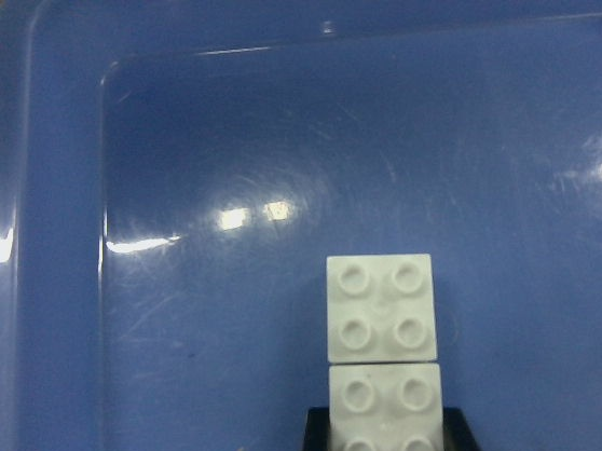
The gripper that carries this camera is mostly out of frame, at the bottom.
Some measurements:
(1) How long is a straight line from the fingertips to the block located at (380, 296) in cm? No need to be exact.
Solution: ~5 centimetres
